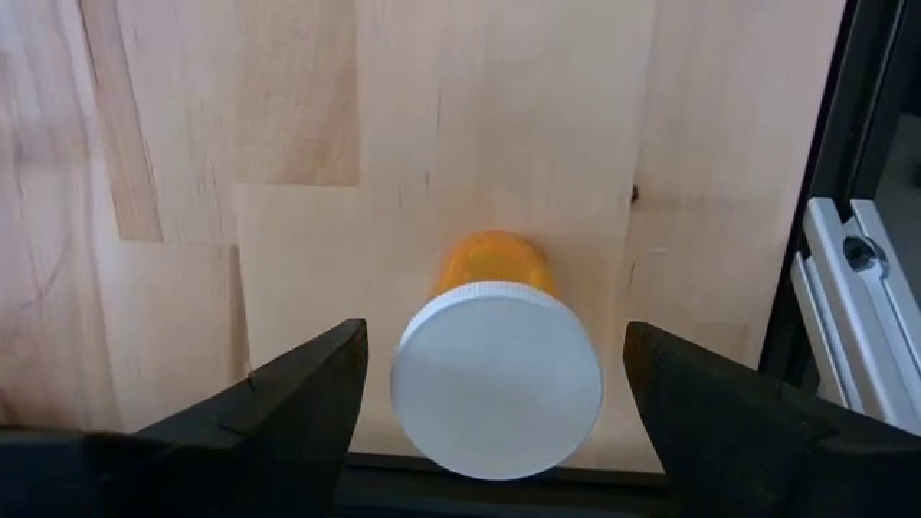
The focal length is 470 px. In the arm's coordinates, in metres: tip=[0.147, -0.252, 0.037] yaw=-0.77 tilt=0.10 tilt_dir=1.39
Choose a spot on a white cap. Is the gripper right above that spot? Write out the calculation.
White cap: at (497, 371)
Spot straight below the gripper: (506, 343)
Error right in the image ≈ -0.003 m
Error up in the image ≈ 0.003 m
Image right, in the arm's axes = (cos(yaw), sin(yaw)) = (cos(-0.77), sin(-0.77)) = (0.718, -0.696)
Image up, in the arm's axes = (-sin(yaw), cos(yaw)) = (0.696, 0.718)
Move = error right × image right + error up × image up = -0.003 × (0.718, -0.696) + 0.003 × (0.696, 0.718) = (0.000, 0.004) m
New position = tip + move = (0.147, -0.252) + (0.000, 0.004) = (0.147, -0.248) m
Distance to move = √(0.000² + 0.004²) = 0.004 m
Lined up (within 0.02 m)? 0.004 < 0.02, so yes
